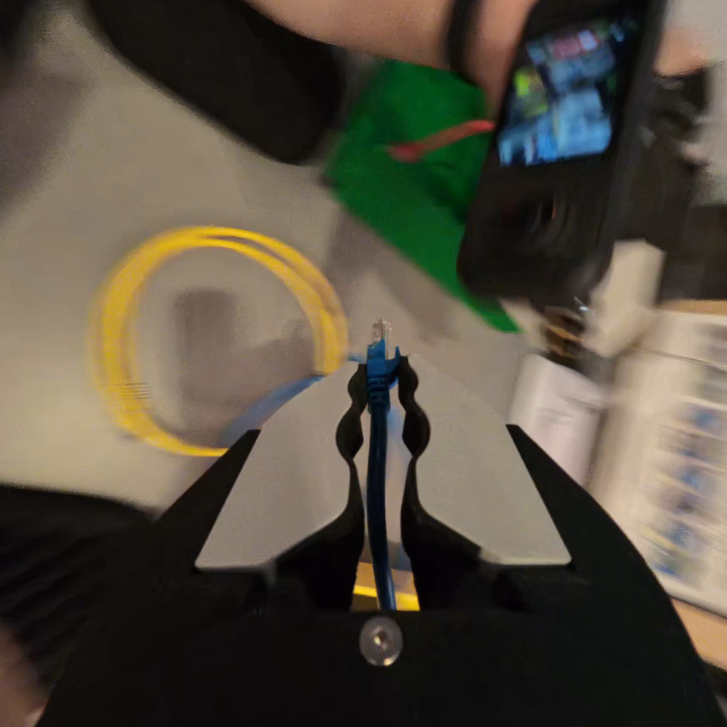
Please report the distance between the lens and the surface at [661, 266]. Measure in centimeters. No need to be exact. 17 cm
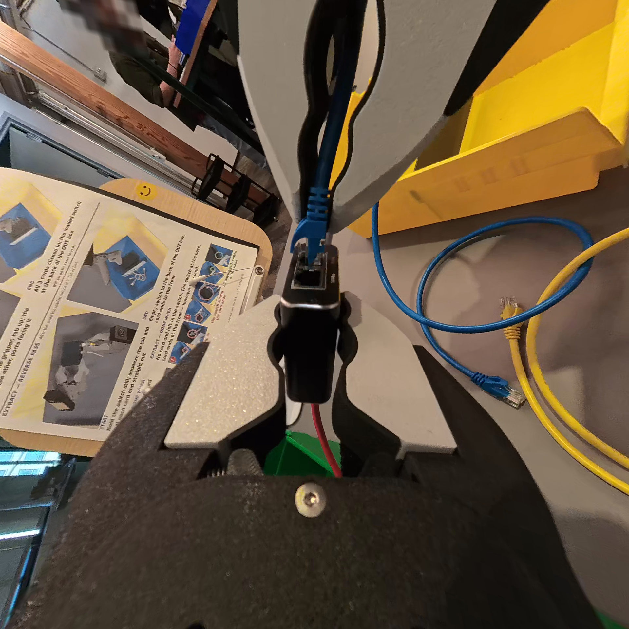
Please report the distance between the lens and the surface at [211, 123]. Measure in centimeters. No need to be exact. 227 cm
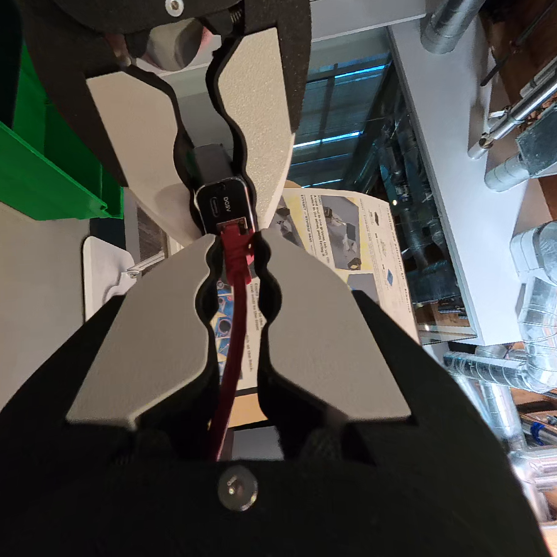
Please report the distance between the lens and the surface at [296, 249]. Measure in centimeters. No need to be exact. 12 cm
